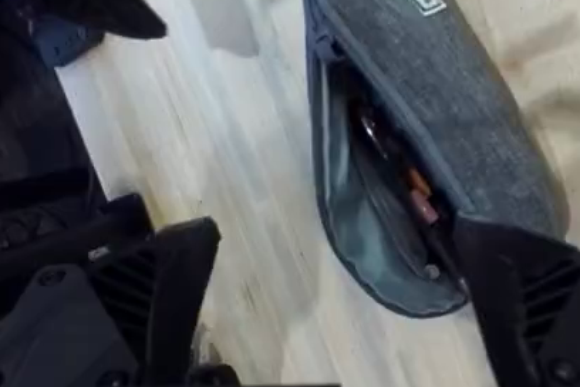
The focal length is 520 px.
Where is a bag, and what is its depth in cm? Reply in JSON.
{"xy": [410, 98], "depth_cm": 25.3}
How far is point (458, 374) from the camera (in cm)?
37.1
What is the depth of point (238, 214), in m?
0.420
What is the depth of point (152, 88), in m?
0.429
